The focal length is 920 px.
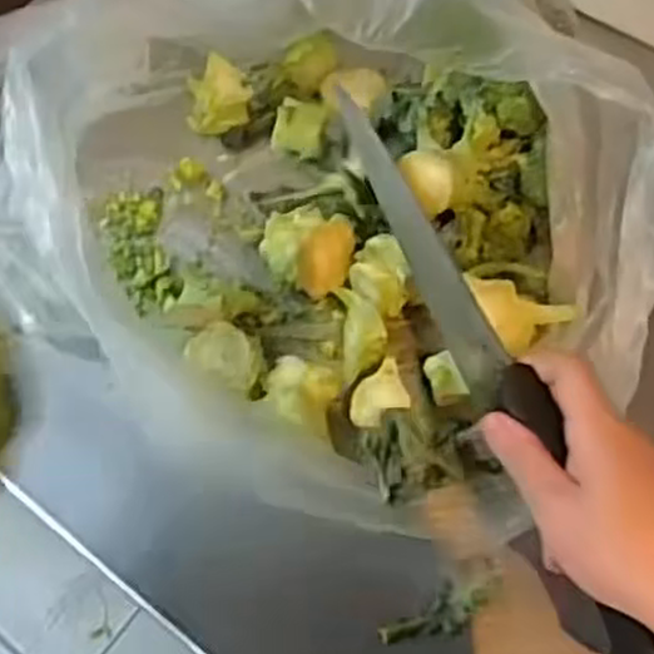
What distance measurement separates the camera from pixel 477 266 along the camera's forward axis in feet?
1.703

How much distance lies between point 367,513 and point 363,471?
2.0cm

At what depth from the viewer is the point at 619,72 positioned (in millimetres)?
452

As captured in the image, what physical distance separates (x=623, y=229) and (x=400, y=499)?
0.177 m

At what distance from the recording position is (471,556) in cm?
47.2

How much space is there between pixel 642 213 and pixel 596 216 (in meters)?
0.038

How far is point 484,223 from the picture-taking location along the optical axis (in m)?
0.517

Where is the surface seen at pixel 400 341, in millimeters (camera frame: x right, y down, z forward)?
(43, 6, 539)

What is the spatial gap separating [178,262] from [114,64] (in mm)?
125

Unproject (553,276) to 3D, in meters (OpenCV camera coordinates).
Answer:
(0.123, -0.029, 0.494)

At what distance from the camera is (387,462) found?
0.479 m

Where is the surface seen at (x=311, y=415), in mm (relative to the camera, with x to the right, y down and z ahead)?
(-8, 44, 488)

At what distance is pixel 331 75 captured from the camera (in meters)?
0.601

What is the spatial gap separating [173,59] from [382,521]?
0.339 m

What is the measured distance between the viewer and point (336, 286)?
52.9 centimetres

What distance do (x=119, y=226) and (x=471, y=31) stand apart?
253mm

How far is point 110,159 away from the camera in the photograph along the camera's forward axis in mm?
625

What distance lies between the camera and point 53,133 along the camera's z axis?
0.447 metres
